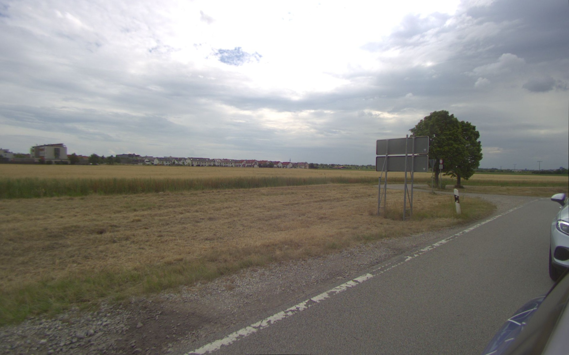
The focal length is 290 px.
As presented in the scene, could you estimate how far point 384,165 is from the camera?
1165 centimetres

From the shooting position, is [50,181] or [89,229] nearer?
[89,229]

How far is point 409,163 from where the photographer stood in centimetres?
1085

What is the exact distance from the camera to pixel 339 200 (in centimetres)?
1632

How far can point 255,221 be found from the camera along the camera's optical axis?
9425 mm

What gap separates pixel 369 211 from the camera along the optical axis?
36.8 feet

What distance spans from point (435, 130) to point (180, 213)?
2912cm

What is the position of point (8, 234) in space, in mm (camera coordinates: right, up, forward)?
(-6038, -1289, 6527)

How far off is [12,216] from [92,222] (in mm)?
2866

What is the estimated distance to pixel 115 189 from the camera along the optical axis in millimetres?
16788

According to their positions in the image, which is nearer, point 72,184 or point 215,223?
point 215,223

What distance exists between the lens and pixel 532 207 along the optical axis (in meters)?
13.6

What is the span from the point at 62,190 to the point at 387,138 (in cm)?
1568

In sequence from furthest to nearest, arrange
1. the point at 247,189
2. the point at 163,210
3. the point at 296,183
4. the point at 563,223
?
the point at 296,183
the point at 247,189
the point at 163,210
the point at 563,223

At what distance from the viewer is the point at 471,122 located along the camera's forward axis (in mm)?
35984

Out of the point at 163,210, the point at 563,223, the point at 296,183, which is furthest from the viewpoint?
the point at 296,183

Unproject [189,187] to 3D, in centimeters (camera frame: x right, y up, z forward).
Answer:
(-637, -87, 2047)

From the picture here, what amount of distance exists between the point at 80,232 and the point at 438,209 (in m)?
12.5

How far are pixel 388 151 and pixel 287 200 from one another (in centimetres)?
568

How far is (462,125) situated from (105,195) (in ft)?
113

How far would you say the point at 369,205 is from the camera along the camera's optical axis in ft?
44.7

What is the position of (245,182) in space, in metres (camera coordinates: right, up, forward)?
(-2.88, -0.70, 24.22)

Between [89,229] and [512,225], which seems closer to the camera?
[89,229]
